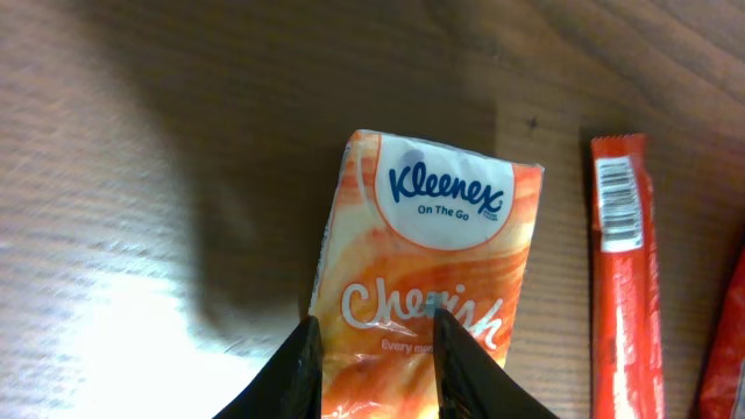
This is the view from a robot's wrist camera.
lateral move to align with the red stick packet located at [626, 343]: Right by 0.09 metres.
jaw tip to the red bag located at [723, 397] distance: 0.17 metres.
camera-to-printed barcode located at [619, 203] distance: 0.13 metres.
camera range to the red stick packet located at [626, 343]: 0.14 metres.
L/R offset from the gripper to the printed barcode located at [619, 203]: Right by 0.09 metres.
